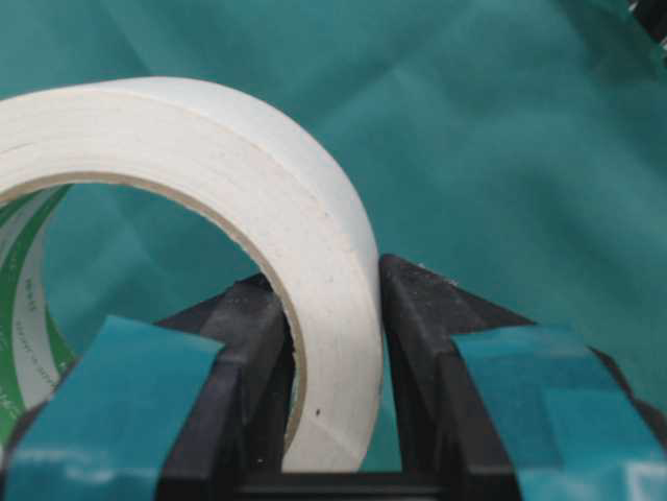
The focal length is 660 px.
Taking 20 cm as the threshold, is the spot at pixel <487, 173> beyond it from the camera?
yes

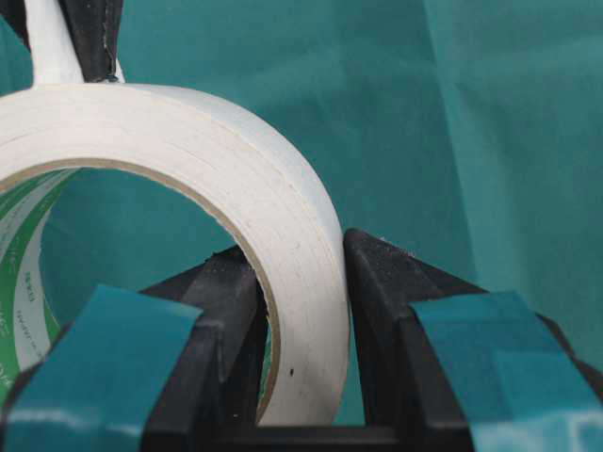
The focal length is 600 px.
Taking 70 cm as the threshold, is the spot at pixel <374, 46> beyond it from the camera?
no

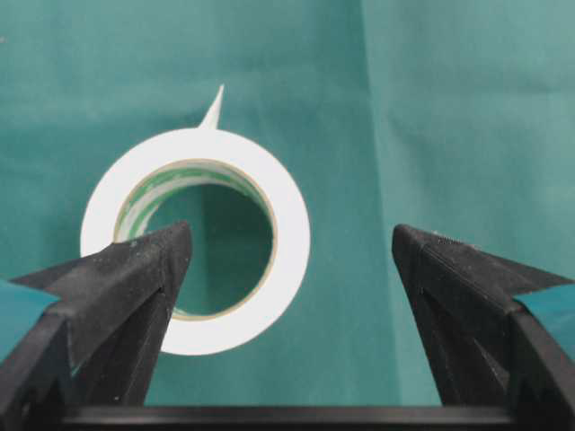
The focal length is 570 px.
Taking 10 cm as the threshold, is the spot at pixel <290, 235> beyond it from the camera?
yes

